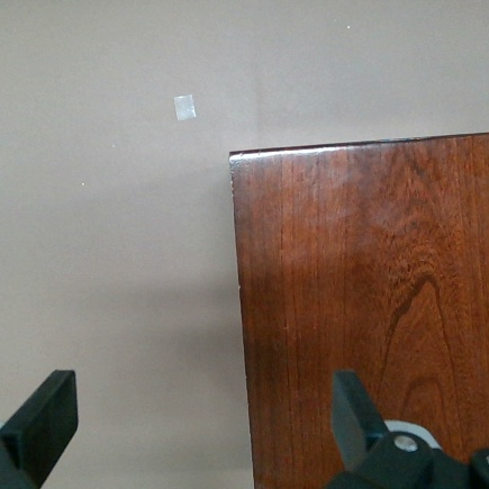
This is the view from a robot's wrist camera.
Taken left-right from the claw, the box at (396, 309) is located 150 mm to the right.
Along the tool axis, the box sits beyond the tool tip by 198 mm.
